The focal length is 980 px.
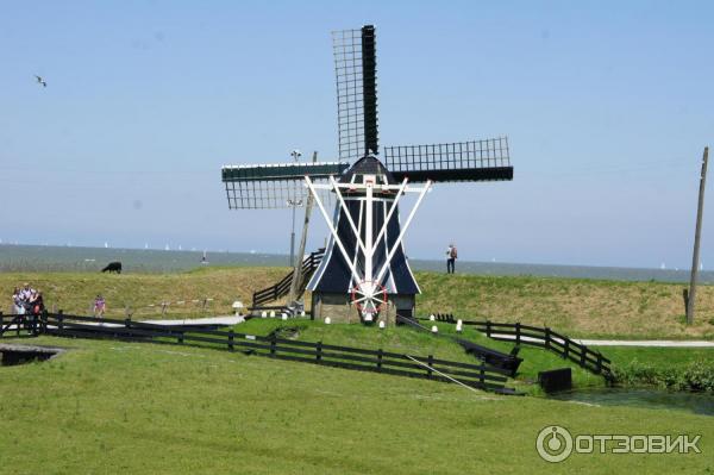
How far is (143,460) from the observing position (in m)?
21.9

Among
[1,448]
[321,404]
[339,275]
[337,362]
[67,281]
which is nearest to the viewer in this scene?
[1,448]

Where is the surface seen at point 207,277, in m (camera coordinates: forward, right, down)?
(72.88, -11.09, 3.00)

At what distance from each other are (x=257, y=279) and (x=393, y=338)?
113ft

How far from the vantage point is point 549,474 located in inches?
871

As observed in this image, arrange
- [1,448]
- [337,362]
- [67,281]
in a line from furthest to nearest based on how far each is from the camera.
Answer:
[67,281] → [337,362] → [1,448]

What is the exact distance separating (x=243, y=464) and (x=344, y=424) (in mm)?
5101

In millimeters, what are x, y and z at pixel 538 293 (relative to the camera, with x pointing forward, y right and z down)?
(66750, 12342, 3804)

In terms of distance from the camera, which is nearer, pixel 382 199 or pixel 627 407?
pixel 627 407

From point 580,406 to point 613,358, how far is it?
1681 cm

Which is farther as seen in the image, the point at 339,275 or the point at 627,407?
the point at 339,275

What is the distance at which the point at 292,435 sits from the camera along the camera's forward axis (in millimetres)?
24844

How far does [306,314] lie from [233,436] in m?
26.4

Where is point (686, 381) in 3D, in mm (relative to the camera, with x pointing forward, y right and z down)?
(42219, 14154, 6194)

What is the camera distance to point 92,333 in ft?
131

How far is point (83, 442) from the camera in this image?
76.4ft

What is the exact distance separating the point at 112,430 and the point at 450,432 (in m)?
8.78

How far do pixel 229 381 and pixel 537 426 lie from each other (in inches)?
398

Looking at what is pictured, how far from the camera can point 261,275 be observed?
247 ft

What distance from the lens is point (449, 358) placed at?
132 ft

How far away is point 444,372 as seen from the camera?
35.9 metres

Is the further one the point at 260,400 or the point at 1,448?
the point at 260,400

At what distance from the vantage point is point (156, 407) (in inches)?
1080
